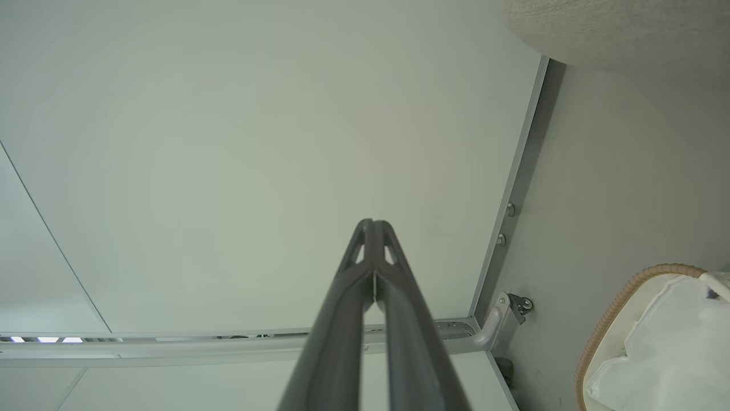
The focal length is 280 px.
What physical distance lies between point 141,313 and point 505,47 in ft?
3.753

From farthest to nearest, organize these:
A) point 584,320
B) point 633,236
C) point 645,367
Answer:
1. point 584,320
2. point 633,236
3. point 645,367

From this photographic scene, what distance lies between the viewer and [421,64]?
561mm

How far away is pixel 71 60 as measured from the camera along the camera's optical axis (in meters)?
0.488

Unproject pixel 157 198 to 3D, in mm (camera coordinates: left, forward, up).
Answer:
(477, 633, 15)

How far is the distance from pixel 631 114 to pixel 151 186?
0.954 m

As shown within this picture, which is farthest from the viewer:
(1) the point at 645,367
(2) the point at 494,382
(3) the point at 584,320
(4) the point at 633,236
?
(2) the point at 494,382

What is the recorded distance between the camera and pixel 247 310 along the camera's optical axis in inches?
32.46

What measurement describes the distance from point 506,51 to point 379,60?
0.257 meters

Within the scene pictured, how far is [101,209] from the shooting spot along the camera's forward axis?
0.627 m

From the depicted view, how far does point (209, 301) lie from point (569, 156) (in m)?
0.987

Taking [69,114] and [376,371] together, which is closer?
[69,114]

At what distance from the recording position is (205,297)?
2.577 feet

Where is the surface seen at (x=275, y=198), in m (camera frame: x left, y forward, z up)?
(0.216, 0.677, 0.014)

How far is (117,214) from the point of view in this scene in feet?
2.088

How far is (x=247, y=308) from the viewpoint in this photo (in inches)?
32.30

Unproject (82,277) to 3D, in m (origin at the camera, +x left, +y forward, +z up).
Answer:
(0.744, 0.706, -0.191)

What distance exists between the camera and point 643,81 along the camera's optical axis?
1.406 feet

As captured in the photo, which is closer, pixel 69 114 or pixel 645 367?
pixel 645 367

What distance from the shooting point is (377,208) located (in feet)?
2.334

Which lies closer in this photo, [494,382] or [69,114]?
[69,114]

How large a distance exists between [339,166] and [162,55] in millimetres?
401

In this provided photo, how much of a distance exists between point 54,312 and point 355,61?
1.053 m
